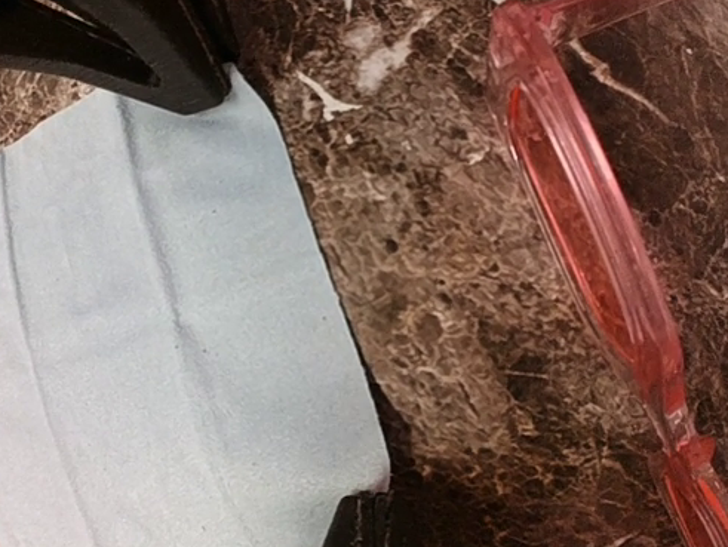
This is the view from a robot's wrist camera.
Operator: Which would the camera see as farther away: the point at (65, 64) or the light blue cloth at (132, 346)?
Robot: the light blue cloth at (132, 346)
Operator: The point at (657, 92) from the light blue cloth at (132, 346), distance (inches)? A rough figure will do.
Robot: 6 inches
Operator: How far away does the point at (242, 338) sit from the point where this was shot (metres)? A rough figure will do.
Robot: 0.11 metres
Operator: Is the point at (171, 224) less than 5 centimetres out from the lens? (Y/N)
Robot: N
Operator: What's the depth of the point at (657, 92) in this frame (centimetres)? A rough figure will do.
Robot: 10 centimetres
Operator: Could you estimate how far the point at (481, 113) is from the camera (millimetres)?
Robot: 107 millimetres
